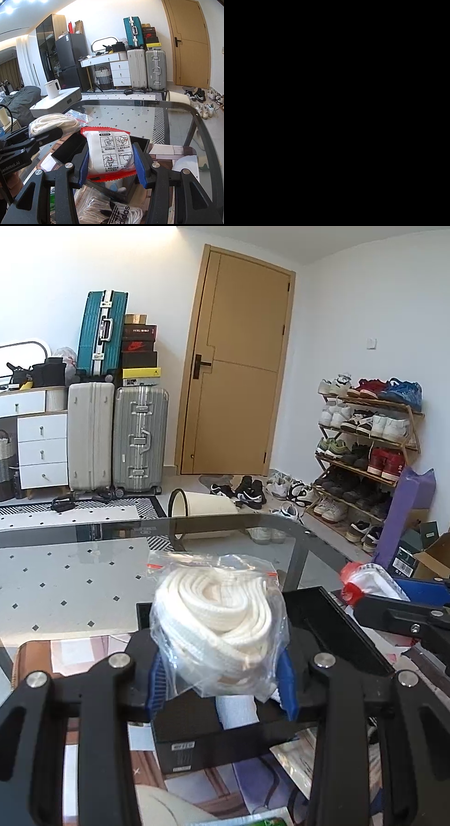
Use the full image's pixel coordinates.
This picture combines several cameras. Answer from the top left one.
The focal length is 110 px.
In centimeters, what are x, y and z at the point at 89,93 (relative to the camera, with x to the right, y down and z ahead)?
(-47.6, -39.0, 218.0)

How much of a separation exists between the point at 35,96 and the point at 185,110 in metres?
2.033

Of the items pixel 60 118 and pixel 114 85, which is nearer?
pixel 60 118

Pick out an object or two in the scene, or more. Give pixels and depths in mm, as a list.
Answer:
- glossy red-and-white plastic packet (112, 151): 101 mm

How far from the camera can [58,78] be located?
8.017 feet

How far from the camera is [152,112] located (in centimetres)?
43.5

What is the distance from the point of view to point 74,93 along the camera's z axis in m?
1.262

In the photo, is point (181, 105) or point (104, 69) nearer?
point (181, 105)

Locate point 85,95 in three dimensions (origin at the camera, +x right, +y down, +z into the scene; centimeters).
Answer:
(-55.1, -35.2, 215.3)

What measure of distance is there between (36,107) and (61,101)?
0.377 metres

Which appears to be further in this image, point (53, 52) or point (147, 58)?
point (53, 52)

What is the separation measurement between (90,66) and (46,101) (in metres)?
1.390

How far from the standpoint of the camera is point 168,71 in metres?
1.904

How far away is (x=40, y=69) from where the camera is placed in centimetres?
241.7

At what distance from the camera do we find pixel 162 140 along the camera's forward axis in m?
0.279

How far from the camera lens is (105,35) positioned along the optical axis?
6.131 ft

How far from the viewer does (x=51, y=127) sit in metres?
0.135

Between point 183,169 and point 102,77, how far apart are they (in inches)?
84.31
